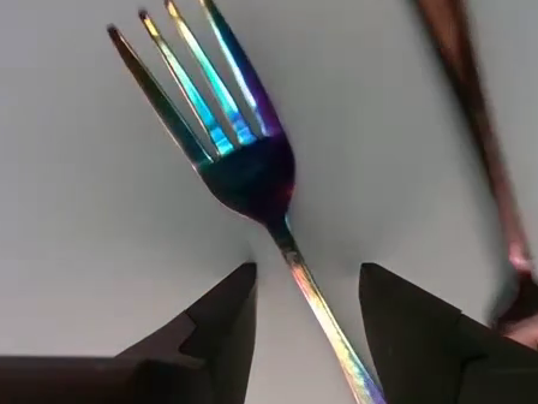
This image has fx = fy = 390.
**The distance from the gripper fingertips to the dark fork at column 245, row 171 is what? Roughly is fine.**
0.04m.

